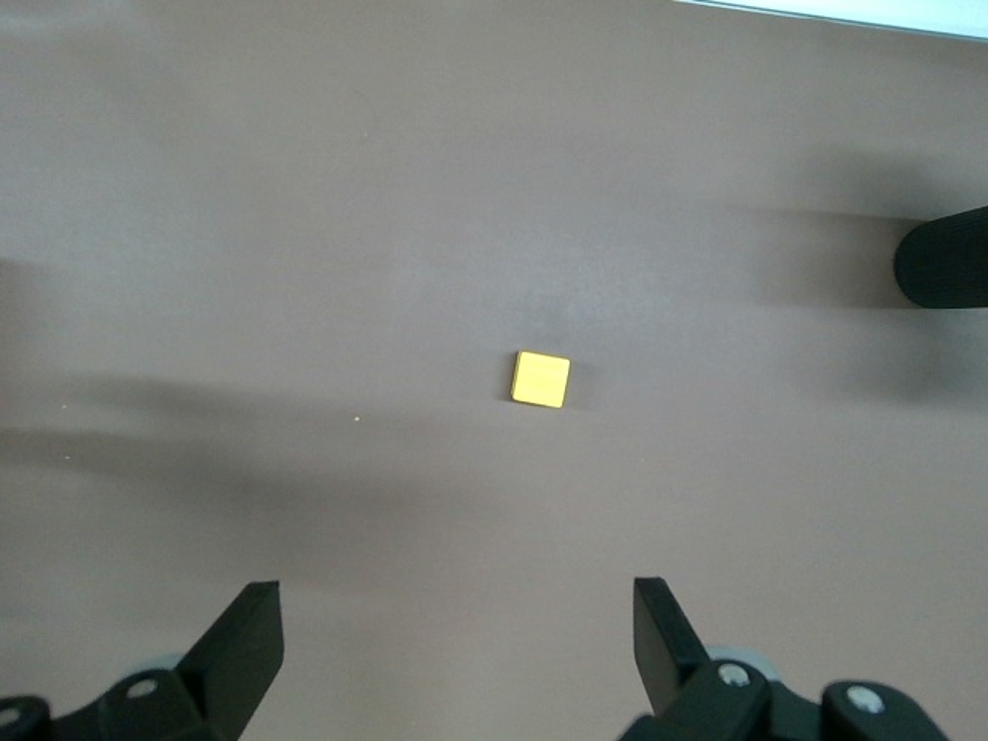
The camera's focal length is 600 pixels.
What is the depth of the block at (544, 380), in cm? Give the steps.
True size ~ 5.7 cm
Opposite edges: (511, 375), (568, 384)
Apparent size = sqrt((568 - 511)**2 + (384 - 375)**2) = 58 px
Distance = focal length * true size / apparent size = 600 * 5.7 / 58 = 59.0 cm
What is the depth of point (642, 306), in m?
0.64
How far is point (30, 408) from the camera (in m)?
0.63
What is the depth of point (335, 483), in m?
0.65
